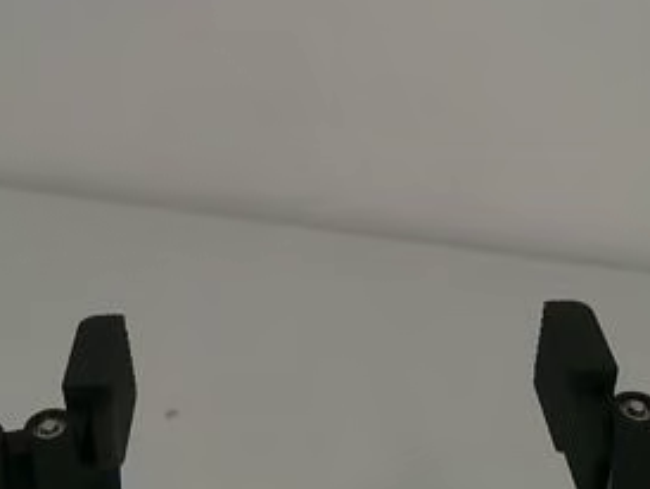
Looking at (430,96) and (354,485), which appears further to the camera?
(430,96)

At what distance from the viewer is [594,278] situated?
0.471m

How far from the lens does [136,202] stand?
20.58 inches

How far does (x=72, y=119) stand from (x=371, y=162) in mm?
164

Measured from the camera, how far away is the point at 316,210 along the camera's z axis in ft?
1.653

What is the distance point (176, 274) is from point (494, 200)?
0.166m

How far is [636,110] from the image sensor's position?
1.465 ft

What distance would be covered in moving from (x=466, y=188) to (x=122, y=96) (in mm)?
187

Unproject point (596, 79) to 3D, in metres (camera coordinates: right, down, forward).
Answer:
(0.128, -0.078, 0.441)

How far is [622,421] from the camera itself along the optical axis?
14.7cm

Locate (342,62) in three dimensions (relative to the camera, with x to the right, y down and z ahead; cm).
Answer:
(0.8, -8.9, 45.9)

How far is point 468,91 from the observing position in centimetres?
45.5

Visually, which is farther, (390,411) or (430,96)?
(430,96)

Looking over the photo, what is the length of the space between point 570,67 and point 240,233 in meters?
0.183

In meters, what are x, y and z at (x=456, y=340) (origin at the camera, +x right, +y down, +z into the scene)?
(0.059, 0.043, 0.424)

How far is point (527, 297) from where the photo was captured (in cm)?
45.3

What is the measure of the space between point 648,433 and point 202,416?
0.254 meters

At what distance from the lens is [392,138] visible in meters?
0.475

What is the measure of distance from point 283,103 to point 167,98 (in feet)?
0.205

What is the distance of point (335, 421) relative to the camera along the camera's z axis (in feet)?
1.235
